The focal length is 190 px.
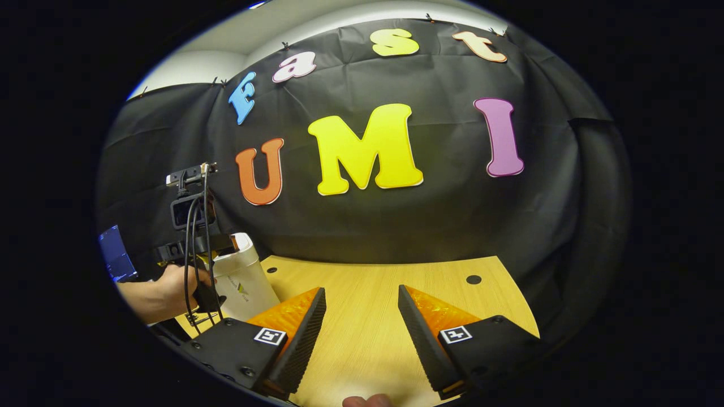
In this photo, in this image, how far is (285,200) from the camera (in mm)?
692

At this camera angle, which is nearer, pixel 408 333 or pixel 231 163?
pixel 408 333

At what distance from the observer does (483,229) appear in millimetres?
566

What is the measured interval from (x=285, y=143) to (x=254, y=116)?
0.29 m

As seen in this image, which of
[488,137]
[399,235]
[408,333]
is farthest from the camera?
[399,235]

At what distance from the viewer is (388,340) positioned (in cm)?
34.3

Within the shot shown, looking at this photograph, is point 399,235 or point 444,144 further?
point 399,235

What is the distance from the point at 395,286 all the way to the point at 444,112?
692 mm

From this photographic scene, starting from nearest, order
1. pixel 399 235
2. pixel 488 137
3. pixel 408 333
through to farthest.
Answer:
1. pixel 408 333
2. pixel 488 137
3. pixel 399 235

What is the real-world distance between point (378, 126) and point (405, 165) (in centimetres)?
17.3

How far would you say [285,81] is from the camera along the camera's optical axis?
1.838 feet

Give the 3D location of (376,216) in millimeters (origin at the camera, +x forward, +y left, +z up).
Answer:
(626, -45, -30)

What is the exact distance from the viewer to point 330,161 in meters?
0.61

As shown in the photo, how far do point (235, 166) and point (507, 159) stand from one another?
116.4cm

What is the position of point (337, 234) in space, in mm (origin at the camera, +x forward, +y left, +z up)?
(689, 101, -113)

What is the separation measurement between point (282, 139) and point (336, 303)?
719 mm

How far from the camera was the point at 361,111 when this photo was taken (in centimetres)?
54.0

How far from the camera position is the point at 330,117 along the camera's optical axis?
1.862 ft

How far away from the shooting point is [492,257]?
24.06 inches

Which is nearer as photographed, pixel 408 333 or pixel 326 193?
pixel 408 333

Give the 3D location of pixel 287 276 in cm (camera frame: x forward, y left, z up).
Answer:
(67.8, 33.1, -32.9)

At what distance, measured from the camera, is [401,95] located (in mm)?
493

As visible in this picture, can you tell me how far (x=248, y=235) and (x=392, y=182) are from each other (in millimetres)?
794
